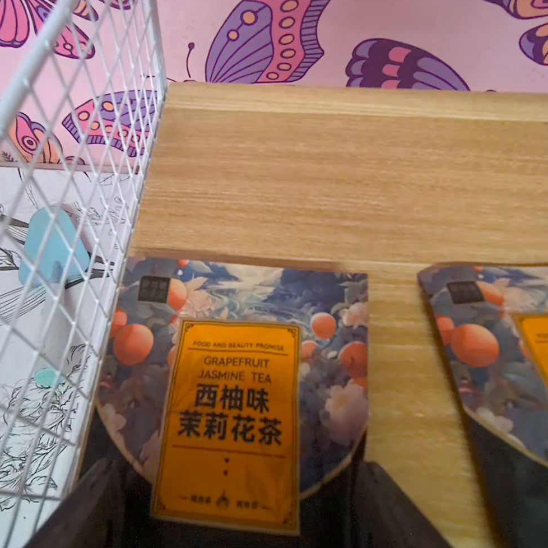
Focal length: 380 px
How far in front of the tool tip does the tea bag at x=231, y=382 sit along the gripper's pointing direction, ignoring sideways offset?
About 1.5 centimeters along the axis.
to point at the tea bag at x=231, y=382 how must the gripper move in left right and up down
The move is 0.2 centimeters to the left and 1.7 centimeters up.
